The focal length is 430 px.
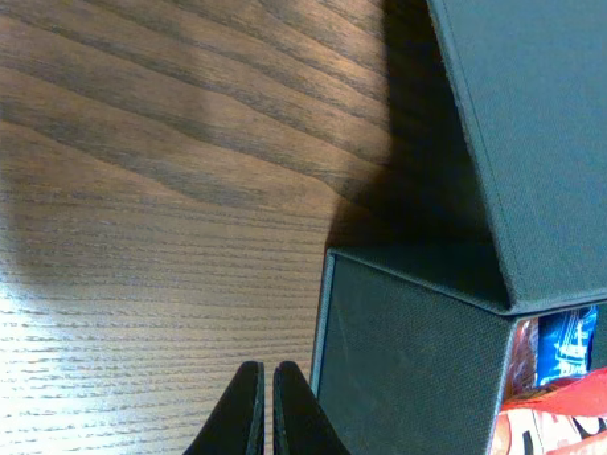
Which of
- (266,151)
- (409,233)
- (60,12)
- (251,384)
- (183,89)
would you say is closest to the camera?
(251,384)

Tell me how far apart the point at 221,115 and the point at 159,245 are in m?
0.049

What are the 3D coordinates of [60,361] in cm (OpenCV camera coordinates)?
(-7.9, 4.4, 13.2)

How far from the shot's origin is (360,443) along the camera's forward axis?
0.168 meters

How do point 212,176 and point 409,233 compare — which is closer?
point 212,176

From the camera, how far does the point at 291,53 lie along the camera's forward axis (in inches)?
6.16

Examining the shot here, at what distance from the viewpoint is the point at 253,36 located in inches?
5.79

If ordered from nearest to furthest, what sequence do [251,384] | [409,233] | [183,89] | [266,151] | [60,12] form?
[251,384], [60,12], [183,89], [266,151], [409,233]

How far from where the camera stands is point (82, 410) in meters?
0.139

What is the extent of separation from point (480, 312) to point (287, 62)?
0.346ft

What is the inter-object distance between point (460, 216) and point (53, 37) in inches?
7.62

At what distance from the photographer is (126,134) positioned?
13.0 centimetres

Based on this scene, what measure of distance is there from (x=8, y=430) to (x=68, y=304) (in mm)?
44

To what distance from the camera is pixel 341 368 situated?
17.6 cm

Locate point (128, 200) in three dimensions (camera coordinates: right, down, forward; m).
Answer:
(-0.057, -0.009, 0.134)

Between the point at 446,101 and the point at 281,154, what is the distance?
9.1 centimetres

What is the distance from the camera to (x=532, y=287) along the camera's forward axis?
0.117m

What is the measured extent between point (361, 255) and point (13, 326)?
12.2 cm

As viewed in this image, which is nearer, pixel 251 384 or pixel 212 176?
pixel 251 384

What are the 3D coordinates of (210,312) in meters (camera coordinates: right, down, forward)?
(-0.035, 0.032, 0.159)

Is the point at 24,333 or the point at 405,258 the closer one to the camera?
the point at 24,333

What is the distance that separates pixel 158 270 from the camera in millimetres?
144

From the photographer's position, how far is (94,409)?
0.141m
